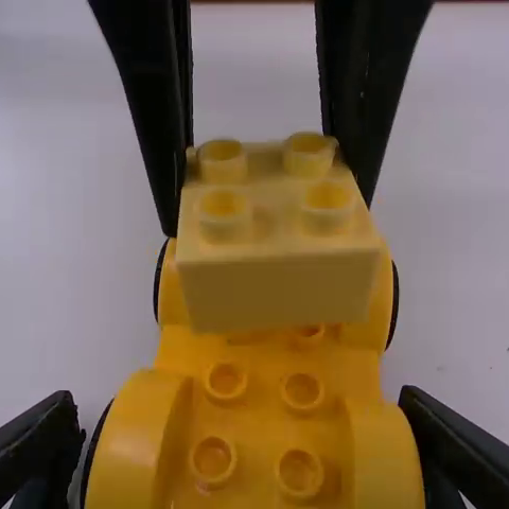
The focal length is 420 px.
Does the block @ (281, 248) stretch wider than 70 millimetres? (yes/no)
no
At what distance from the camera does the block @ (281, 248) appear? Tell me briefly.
67 millimetres, roughly.
